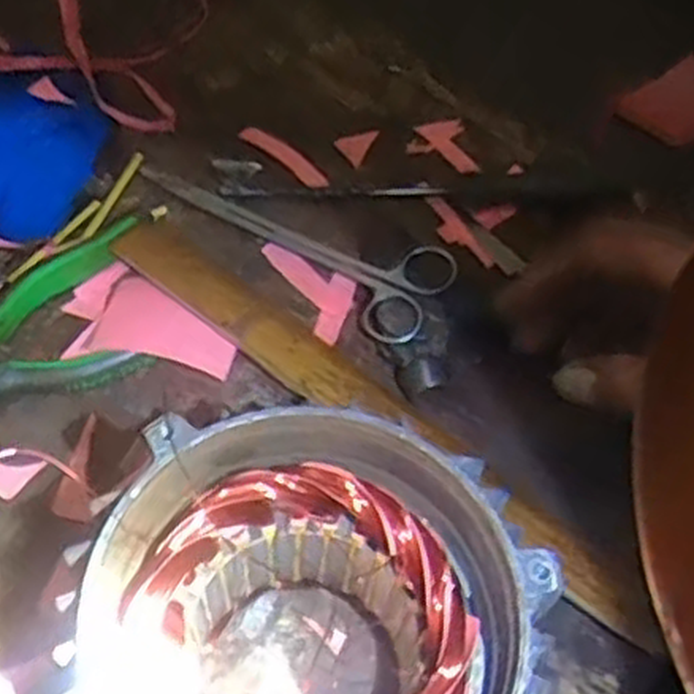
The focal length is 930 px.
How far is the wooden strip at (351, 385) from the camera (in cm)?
48.6
